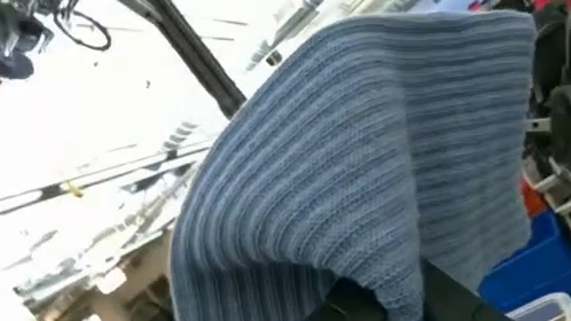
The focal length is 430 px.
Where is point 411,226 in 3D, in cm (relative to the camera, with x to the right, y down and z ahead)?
(2.5, 1.3, 8.3)

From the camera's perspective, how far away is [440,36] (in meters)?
0.098

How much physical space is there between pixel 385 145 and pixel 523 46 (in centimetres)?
5.1

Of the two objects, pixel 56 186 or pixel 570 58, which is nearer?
pixel 570 58

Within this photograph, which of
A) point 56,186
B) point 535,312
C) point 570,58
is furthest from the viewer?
point 56,186

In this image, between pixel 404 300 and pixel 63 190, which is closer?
pixel 404 300

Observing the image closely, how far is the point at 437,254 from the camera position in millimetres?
105

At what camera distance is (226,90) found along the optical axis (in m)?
0.688

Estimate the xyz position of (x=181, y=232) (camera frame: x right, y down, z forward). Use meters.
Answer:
(-0.022, 0.016, 0.097)

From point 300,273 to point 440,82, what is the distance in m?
0.055

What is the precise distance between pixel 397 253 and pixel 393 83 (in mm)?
37

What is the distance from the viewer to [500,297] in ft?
6.820

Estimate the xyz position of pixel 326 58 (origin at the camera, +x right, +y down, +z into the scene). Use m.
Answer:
(0.009, -0.021, 0.091)

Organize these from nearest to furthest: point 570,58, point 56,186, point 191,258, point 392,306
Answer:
point 392,306
point 191,258
point 570,58
point 56,186

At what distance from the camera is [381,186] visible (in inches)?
3.29

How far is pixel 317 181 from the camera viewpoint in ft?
0.282

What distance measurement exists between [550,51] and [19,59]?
288.9cm

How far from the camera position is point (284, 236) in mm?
86

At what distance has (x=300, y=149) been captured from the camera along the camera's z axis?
89mm

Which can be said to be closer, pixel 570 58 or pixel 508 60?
pixel 508 60

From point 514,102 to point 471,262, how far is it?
44 millimetres

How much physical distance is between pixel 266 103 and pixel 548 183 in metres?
2.493

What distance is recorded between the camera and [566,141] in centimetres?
30.7
